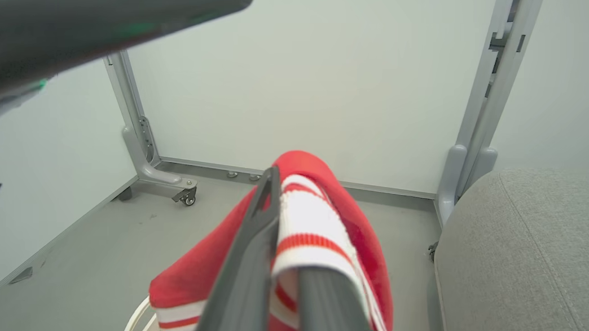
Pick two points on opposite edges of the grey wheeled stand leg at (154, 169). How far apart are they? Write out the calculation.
Actual size ≈ 25.7 cm
Edge pixels: (127, 147), (194, 201)
Size in the image = √((194 - 127)² + (201 - 147)²) = 86 px
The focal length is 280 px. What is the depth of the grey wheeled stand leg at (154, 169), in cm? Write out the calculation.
Depth = focal length · actual size / size in the image = 280 · 25.7 / 86 = 83.7 cm
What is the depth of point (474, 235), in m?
0.374
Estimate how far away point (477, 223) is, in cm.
37.9
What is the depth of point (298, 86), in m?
0.709
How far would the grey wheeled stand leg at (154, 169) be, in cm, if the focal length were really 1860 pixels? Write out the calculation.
Depth = focal length · actual size / size in the image = 1860 · 25.7 / 86 = 555.8 cm
